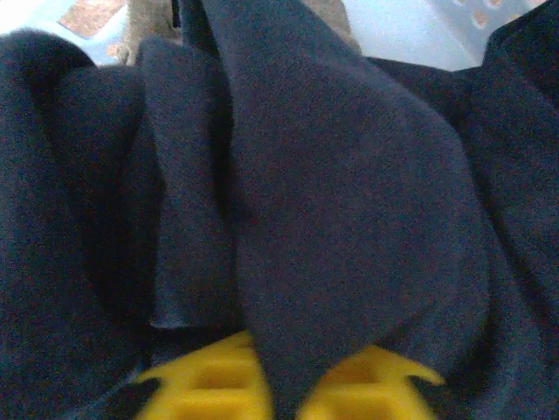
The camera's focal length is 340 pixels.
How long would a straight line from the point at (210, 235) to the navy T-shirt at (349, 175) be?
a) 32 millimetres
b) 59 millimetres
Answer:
a) 32 millimetres
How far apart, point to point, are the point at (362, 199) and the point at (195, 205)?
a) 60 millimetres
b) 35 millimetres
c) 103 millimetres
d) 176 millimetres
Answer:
b) 35 millimetres
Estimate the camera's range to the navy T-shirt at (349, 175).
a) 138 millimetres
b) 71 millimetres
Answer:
b) 71 millimetres
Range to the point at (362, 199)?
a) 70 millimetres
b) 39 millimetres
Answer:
a) 70 millimetres
